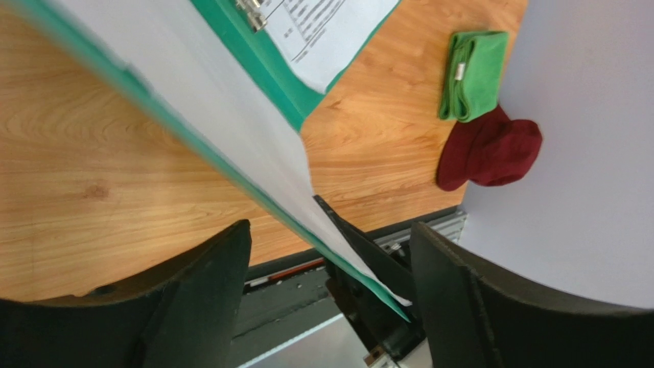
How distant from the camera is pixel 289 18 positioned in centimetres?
32.2

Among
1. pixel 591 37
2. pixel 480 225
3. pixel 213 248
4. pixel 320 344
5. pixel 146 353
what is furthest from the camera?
pixel 480 225

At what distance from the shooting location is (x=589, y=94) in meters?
0.674

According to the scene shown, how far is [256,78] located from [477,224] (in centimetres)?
74.2

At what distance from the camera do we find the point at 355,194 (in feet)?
1.661

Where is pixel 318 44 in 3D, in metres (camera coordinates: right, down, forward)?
(-0.015, -0.153, 0.355)

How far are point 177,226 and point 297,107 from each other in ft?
0.577

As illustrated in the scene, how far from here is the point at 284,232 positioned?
1.408 ft

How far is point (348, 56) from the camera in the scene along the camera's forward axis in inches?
15.31

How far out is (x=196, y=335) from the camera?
3.51 inches

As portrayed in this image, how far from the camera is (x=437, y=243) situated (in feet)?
0.378

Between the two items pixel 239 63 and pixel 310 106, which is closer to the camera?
pixel 239 63

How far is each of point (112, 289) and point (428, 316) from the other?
0.327 ft

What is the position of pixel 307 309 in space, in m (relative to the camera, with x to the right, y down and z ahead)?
(-0.037, 0.191, 0.519)

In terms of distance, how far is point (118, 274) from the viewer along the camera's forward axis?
299mm

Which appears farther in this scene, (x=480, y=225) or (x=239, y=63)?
(x=480, y=225)

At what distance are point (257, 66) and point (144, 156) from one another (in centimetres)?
13.0
